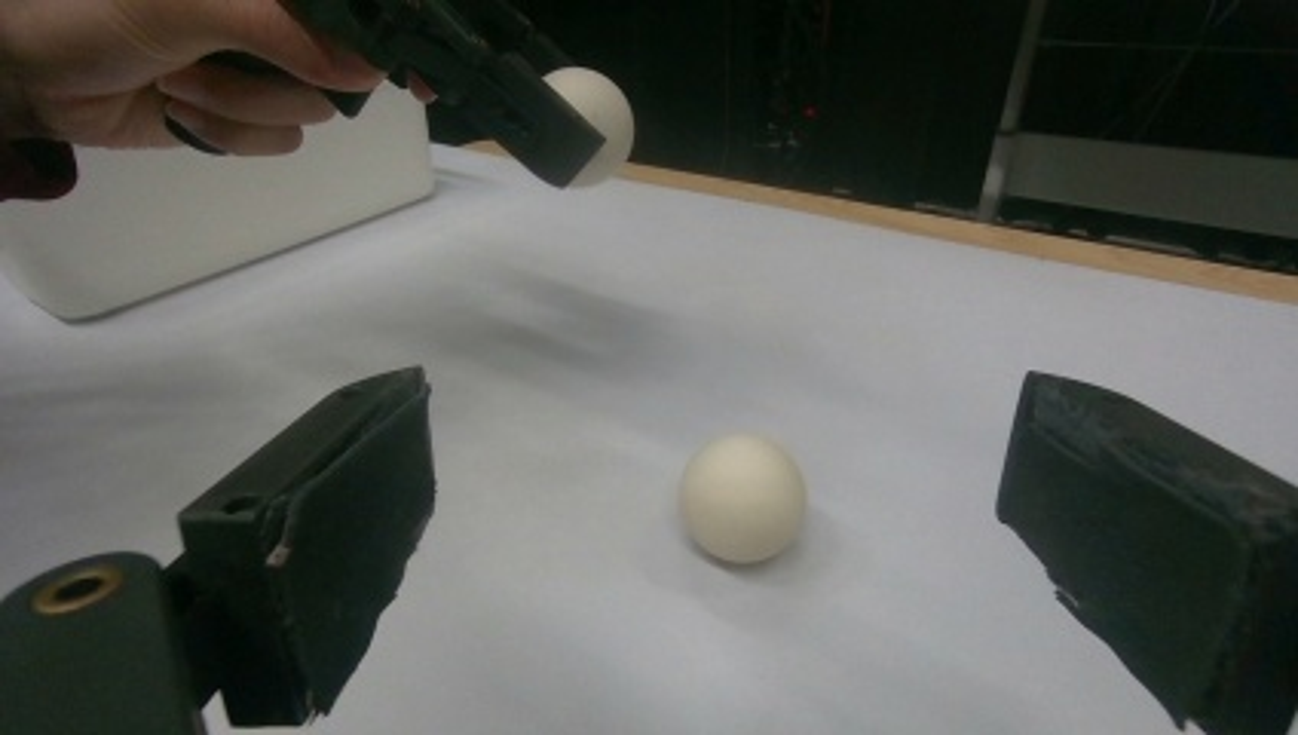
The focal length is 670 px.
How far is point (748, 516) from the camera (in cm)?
19.4
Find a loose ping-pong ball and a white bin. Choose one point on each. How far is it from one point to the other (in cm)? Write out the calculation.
Loose ping-pong ball: at (742, 497), depth ≈ 19.4 cm
White bin: at (197, 215), depth ≈ 39.0 cm
Difference in the image plane ≈ 32.0 cm
Depth difference = 39.0 − 19.4 = 19.6 cm
Straight-line distance = √(difference in the image plane² + depth difference²) = √(32.0² + 19.6²) = 37.5 cm
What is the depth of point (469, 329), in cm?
35.1
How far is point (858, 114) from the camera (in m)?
1.670
